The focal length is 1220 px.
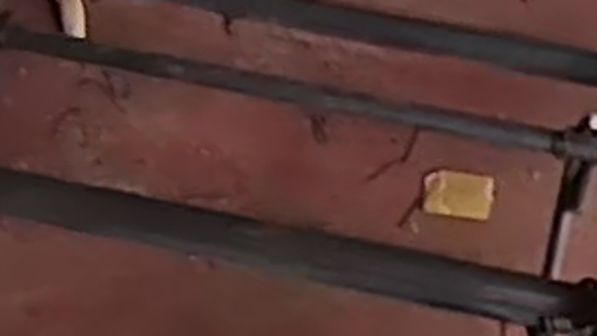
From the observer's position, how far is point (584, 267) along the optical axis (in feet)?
1.479

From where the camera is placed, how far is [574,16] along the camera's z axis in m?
0.457

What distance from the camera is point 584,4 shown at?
458mm

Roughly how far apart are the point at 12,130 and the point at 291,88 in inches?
6.01

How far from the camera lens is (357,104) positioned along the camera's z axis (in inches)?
14.38

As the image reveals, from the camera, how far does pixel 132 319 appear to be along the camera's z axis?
448 mm

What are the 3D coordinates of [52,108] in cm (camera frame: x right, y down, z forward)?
(-9.8, -2.4, 48.3)

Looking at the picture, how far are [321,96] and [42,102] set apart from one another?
161 millimetres

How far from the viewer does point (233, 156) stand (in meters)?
0.466

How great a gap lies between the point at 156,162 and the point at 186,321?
6.7 cm

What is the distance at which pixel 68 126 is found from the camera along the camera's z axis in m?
0.472

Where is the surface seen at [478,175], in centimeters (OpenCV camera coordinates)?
(6.6, 0.3, 45.3)

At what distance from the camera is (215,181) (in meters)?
0.469

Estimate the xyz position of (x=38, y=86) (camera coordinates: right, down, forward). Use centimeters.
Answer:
(-10.4, -3.3, 48.2)

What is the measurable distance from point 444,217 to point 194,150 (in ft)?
0.324

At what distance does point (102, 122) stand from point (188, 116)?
0.034 meters

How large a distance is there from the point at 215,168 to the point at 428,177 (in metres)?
0.081

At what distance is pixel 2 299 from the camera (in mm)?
463
